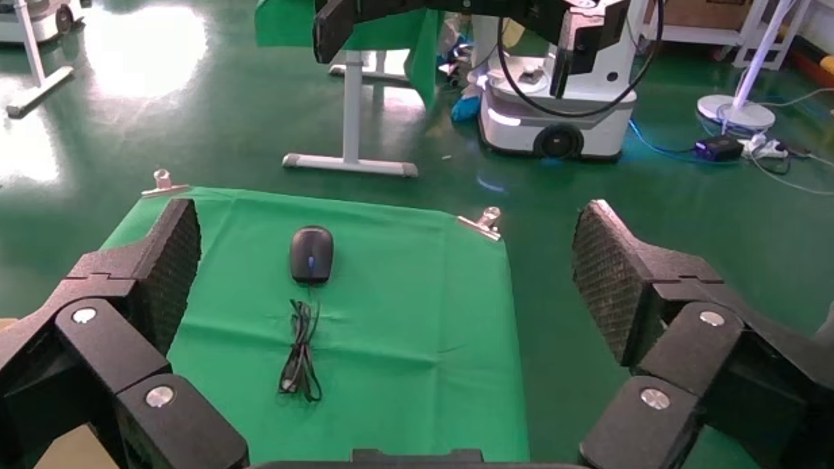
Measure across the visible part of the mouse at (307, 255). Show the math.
Real size ≈ 6.3 cm
Edge pixels: (289, 255), (333, 255)
Size in pixels = 333 − 289 = 44 px
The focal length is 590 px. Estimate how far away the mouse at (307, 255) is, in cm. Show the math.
Distance from the camera = focal length × real size / size in pixels = 590 × 6.3 / 44 = 84.5 cm
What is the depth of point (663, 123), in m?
2.755
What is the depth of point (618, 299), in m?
0.130
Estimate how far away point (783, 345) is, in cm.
10.2
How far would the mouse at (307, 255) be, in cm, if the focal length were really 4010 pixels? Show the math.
Distance from the camera = focal length × real size / size in pixels = 4010 × 6.3 / 44 = 574.2 cm
